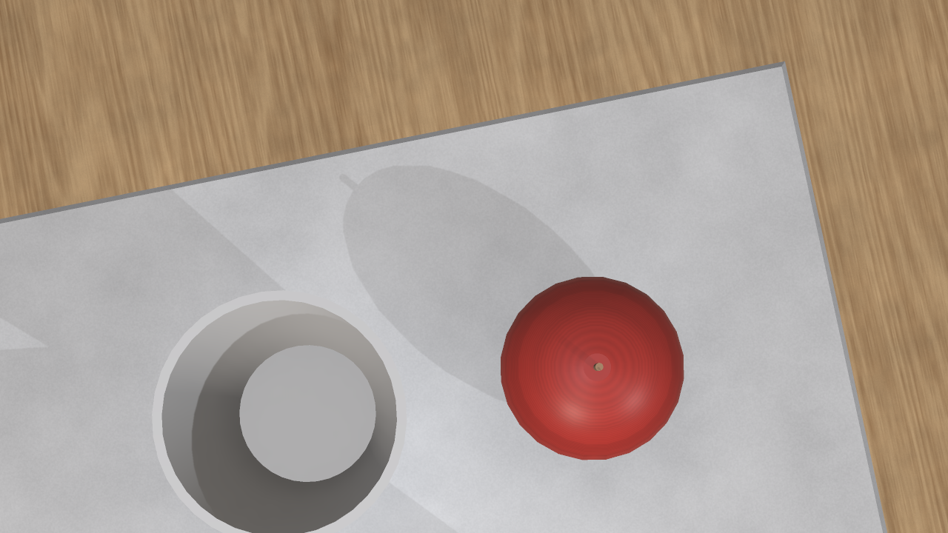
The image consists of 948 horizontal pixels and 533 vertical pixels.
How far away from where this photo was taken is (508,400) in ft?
1.928

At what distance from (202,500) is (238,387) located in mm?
81

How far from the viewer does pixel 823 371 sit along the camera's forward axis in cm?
62.3

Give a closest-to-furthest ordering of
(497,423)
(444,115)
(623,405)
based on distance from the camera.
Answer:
(623,405) < (497,423) < (444,115)

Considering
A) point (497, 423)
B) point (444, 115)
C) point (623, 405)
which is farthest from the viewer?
point (444, 115)

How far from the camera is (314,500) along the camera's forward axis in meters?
0.581

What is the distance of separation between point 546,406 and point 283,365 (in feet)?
0.342

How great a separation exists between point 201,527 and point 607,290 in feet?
0.557

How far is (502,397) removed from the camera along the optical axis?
62.3 centimetres

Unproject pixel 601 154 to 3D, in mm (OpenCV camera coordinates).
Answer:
(46, -40, 628)

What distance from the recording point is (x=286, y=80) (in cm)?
146.4

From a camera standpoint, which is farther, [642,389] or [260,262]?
[260,262]

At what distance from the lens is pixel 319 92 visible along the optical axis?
146.4 cm

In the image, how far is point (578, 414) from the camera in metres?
0.568

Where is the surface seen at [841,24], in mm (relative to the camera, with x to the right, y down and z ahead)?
(309, -203, 1466)

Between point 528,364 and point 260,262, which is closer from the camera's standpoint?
point 528,364

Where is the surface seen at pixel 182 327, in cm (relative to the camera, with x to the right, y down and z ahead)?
(-10.4, 2.2, 62.5)

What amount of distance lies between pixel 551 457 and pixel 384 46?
888 millimetres

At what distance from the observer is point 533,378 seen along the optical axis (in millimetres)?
572

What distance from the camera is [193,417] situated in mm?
564

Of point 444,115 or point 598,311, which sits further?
point 444,115

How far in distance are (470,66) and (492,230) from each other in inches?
33.55

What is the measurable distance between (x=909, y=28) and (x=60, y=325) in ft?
3.313
